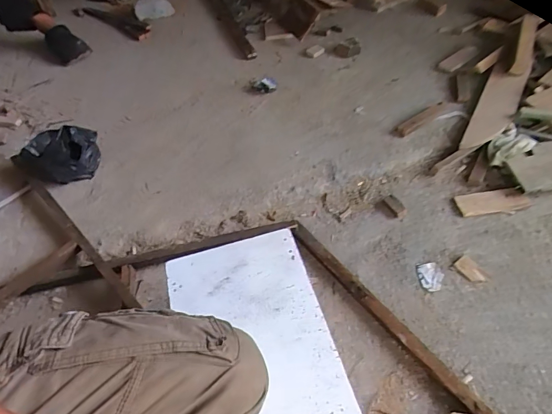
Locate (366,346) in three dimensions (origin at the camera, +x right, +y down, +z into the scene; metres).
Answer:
(0.185, 0.285, 0.816)

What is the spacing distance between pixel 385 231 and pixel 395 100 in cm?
48.0

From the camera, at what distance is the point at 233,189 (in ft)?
3.524

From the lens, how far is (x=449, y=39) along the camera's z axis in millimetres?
1459

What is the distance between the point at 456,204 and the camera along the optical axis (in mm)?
1015

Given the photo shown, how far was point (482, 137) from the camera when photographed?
1090 mm

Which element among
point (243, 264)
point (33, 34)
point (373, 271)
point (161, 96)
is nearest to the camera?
point (243, 264)

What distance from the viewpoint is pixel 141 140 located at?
1.246 meters

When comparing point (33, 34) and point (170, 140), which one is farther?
point (33, 34)

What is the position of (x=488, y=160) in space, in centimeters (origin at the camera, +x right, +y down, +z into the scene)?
(56.9, -12.5, 107.0)

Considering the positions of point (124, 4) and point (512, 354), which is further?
point (124, 4)

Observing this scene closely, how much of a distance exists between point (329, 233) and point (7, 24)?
5.392ft

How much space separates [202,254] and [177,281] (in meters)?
0.061

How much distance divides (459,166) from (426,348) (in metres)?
0.536

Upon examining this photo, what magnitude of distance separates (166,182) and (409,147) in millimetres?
684

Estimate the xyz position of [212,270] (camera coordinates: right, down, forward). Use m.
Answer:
(-0.104, 0.105, 0.657)

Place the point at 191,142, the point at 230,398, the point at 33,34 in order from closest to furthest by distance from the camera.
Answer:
the point at 230,398 < the point at 191,142 < the point at 33,34

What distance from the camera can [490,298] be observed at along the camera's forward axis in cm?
86.0

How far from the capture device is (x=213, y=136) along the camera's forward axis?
123.8cm

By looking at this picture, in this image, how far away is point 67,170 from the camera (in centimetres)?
108.6

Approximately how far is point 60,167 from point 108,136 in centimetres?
20.8

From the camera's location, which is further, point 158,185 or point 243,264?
point 158,185

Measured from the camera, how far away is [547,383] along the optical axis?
75.1cm
